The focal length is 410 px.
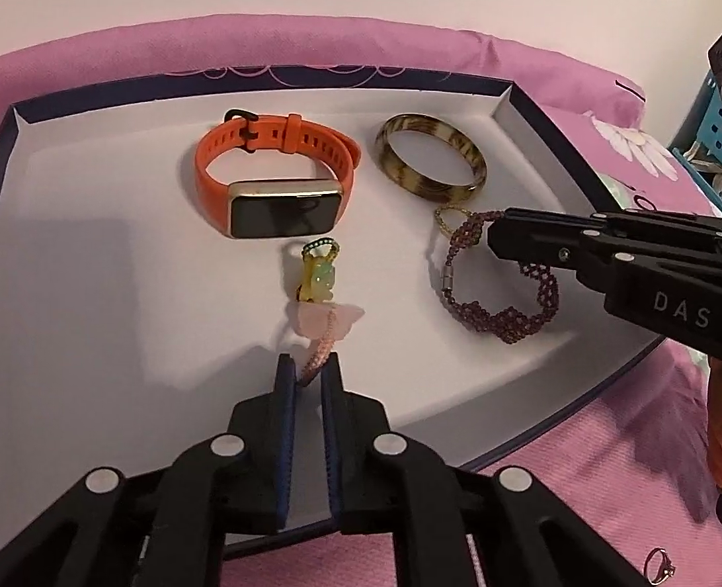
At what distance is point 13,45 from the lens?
0.459ft

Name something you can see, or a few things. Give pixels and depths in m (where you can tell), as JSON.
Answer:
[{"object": "white tray", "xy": [90, 300], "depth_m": 0.120}, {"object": "pink charm string", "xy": [322, 340]}]

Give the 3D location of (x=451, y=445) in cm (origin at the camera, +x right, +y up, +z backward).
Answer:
(3.3, -5.3, -13.3)

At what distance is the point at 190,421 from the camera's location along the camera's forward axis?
11.3 cm

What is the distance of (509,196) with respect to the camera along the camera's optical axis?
0.698 ft

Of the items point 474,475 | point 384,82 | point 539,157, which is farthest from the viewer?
point 539,157

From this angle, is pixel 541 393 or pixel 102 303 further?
pixel 541 393

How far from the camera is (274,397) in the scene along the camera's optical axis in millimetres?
101

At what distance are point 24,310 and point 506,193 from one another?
0.236m

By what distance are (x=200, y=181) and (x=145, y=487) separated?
0.365 ft

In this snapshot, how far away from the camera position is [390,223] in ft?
0.577

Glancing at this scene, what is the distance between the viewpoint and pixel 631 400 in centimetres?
16.5

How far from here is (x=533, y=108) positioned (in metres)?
0.229

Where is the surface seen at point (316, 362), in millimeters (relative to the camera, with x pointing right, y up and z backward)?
(-14, -23, -133)

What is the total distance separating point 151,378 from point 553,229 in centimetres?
15.6

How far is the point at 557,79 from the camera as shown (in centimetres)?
33.5

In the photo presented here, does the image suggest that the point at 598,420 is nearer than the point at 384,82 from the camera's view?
Yes

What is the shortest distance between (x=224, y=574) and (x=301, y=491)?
0.036 meters
